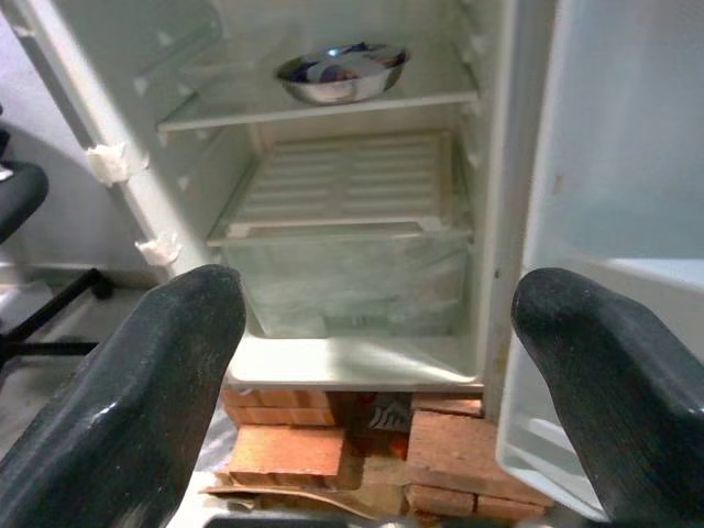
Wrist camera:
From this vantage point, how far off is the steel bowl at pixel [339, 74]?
The camera is 47.9 centimetres from the steel bowl at pixel [339, 74].
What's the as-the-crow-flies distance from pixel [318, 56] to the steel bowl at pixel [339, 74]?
They're about 9.5 centimetres apart.
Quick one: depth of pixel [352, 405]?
87.2 centimetres from the camera.
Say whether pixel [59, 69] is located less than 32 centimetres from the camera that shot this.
no
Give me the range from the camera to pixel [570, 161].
About 26.8 centimetres from the camera.
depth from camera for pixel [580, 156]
Pixel [580, 156] sits about 26.5 centimetres away.
